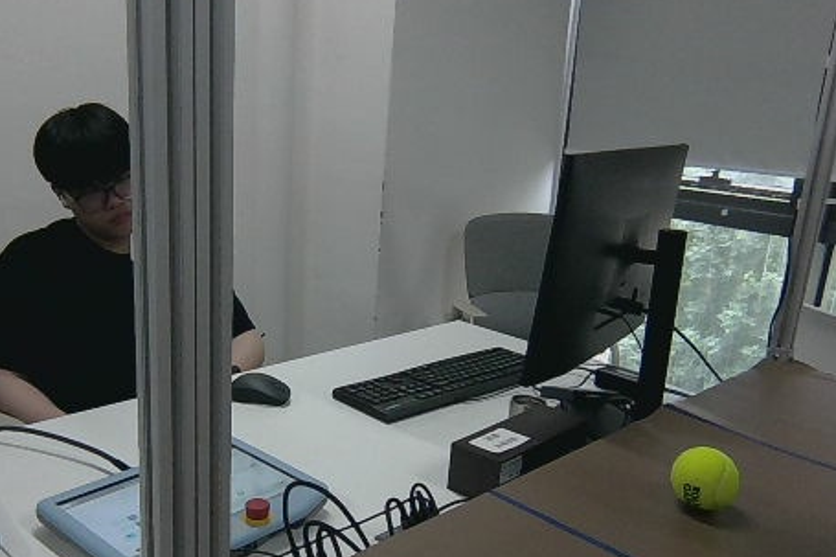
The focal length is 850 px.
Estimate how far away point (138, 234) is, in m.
0.54
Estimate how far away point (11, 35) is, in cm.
225.4
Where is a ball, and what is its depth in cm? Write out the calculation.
Location: (704, 477)
Edges: (671, 478), (739, 478)
Span in pixels = 739 - 671 = 68 px
True span ~ 6.9 cm
Distance = focal length * true span / span in pixels = 850 * 6.9 / 68 = 86.2 cm
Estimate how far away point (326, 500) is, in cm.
109.6
